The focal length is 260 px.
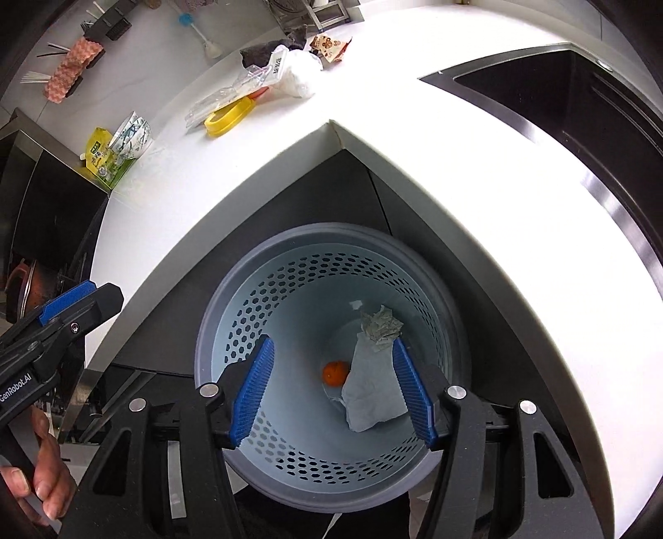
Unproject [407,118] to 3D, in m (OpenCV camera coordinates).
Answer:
(0.055, -0.122, 0.155)

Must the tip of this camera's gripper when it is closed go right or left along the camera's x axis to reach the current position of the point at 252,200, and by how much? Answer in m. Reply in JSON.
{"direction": "left", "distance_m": 0.074}

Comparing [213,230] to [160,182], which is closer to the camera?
[213,230]

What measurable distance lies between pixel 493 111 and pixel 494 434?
204mm

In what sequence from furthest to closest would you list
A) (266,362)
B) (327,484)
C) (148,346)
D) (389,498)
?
(148,346), (327,484), (389,498), (266,362)

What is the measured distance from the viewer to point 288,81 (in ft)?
0.636

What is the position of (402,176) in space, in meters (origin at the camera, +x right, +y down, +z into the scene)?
(0.043, -0.066, 0.144)

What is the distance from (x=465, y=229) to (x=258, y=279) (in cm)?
22.2

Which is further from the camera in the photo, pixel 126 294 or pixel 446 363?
pixel 126 294

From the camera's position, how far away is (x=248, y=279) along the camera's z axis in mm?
267

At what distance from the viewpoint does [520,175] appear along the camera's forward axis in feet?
0.361

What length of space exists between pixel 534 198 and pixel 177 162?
40.5cm

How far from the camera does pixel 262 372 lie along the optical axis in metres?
0.102

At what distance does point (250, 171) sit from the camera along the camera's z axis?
7.77 inches

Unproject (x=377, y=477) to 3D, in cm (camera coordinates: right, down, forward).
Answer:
(3.7, 16.0, 16.2)

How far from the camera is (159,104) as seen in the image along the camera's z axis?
1.447 ft

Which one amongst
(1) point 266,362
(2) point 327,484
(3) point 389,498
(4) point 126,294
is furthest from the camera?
(4) point 126,294

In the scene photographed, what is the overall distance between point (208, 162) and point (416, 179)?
229 millimetres

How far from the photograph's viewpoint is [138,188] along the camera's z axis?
1.123 ft

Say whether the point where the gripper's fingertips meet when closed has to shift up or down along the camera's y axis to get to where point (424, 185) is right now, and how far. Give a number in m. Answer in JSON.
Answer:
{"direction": "up", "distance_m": 0.092}

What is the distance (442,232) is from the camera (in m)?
0.143

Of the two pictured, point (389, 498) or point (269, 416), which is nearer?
point (389, 498)

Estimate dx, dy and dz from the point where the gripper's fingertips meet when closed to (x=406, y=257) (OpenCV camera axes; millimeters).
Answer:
(58, -56, 69)

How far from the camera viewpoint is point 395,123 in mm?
157

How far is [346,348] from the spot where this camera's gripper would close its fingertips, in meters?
0.340

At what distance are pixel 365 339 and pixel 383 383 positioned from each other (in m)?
0.074

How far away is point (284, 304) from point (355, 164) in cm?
19.7
